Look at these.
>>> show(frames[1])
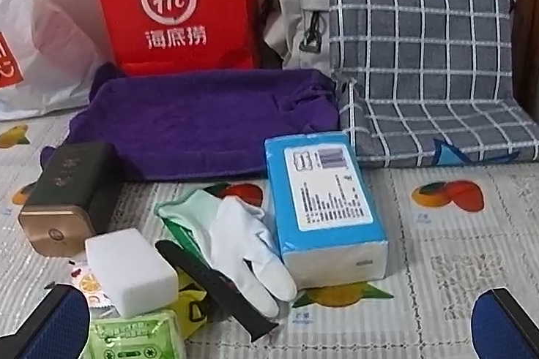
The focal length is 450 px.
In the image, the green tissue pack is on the left.
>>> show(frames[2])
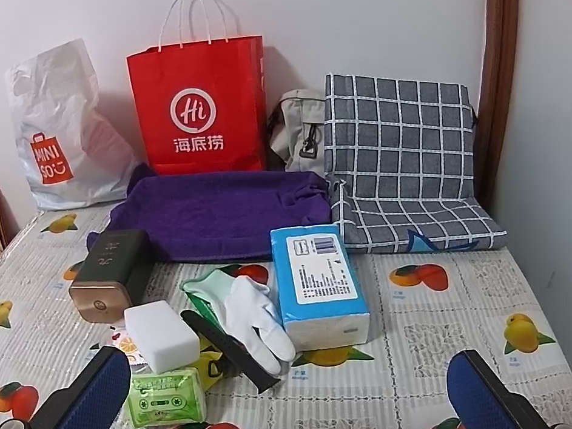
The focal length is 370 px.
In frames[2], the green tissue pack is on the left.
